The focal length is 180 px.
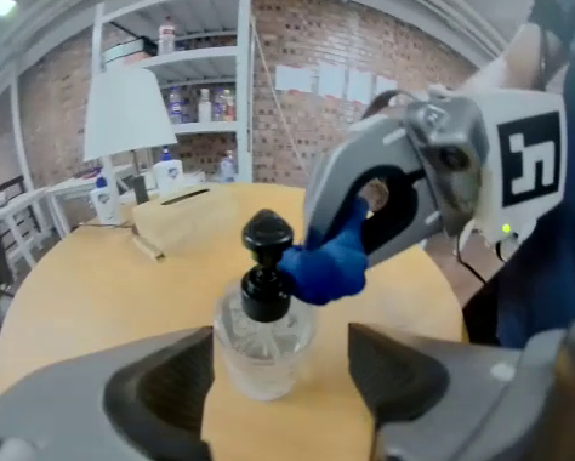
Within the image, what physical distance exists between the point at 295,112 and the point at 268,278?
1.64 m

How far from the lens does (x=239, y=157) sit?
96.4 cm

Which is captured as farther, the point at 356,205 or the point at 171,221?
the point at 171,221

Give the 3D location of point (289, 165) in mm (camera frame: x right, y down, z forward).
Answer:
(20, -586, 1601)

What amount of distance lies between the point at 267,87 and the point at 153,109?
1342 mm

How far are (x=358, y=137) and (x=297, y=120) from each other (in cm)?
159.4

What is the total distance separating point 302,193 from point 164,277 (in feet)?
1.83

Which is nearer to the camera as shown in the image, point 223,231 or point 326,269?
point 326,269

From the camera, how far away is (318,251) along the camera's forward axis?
0.11 metres

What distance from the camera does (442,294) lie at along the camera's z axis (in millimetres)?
273

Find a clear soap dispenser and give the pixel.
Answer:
(263,341)

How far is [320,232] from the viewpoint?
0.386 ft

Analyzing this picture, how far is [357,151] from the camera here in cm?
9.6

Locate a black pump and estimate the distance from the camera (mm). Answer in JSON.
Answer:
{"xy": [267, 256], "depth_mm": 73}

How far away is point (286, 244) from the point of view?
73mm

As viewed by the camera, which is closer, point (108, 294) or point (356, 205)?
point (356, 205)

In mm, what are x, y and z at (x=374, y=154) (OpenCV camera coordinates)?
(49, -43, 95)

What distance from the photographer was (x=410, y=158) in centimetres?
9.4

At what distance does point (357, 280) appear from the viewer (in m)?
0.10
